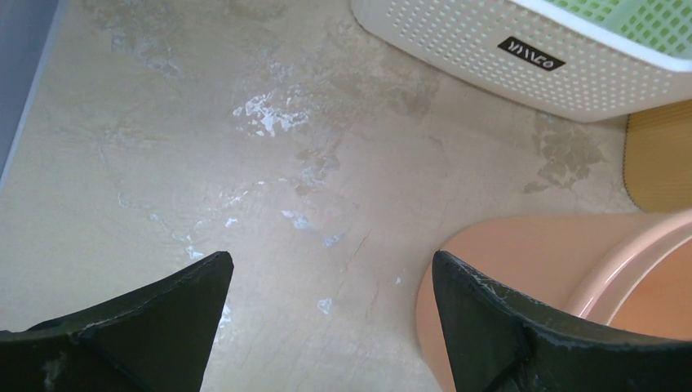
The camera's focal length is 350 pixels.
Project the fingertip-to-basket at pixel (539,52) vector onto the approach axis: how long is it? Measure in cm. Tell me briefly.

Roughly 21.2 centimetres ahead of the tips.

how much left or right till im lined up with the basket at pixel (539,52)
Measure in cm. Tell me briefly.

Close to 16.9 centimetres right.

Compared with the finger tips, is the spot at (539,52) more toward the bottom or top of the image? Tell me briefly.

The spot at (539,52) is closer to the top edge than the finger tips.

